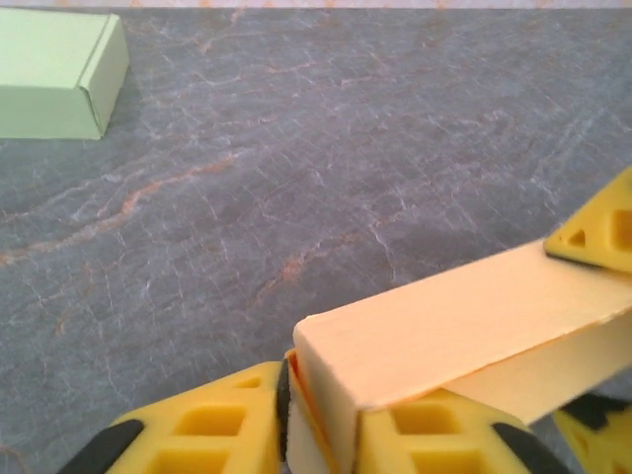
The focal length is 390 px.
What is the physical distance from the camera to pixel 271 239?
24.3 centimetres

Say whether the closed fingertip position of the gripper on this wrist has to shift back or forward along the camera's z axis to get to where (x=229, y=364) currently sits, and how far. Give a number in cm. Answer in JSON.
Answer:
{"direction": "forward", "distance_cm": 10.1}

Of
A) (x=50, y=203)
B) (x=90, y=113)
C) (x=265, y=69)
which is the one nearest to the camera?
(x=50, y=203)

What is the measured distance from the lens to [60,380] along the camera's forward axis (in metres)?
0.182

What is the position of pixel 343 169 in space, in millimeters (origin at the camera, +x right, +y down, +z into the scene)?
(24, -51, 287)

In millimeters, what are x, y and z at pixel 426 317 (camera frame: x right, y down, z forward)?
(26, 18, 88)

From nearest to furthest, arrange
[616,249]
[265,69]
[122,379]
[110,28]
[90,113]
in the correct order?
1. [616,249]
2. [122,379]
3. [90,113]
4. [110,28]
5. [265,69]

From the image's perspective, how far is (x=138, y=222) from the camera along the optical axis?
0.789 feet

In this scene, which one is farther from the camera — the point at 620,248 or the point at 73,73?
the point at 73,73

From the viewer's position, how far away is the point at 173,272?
22.2 centimetres

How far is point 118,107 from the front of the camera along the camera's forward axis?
305 mm

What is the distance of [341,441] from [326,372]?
14 mm

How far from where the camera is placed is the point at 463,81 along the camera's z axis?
38.0 cm

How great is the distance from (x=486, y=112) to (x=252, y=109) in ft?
0.691

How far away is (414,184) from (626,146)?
216mm

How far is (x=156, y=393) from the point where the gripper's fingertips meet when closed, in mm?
123

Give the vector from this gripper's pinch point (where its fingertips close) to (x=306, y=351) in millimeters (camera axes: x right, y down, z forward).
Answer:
(-2, -10, -10)

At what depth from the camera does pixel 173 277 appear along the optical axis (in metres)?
0.220

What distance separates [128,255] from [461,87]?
1.086ft

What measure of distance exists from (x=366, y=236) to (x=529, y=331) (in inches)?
6.69

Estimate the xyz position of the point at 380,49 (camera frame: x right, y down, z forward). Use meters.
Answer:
(0.072, -0.195, 0.400)

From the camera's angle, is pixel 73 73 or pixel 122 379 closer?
pixel 122 379

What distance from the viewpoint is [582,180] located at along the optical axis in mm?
308

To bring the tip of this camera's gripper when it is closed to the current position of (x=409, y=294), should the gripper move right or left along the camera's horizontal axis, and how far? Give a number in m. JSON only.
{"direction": "right", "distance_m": 0.023}

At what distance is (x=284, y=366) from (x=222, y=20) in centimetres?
41.9

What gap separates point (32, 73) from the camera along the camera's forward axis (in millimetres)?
252

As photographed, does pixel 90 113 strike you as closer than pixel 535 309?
No
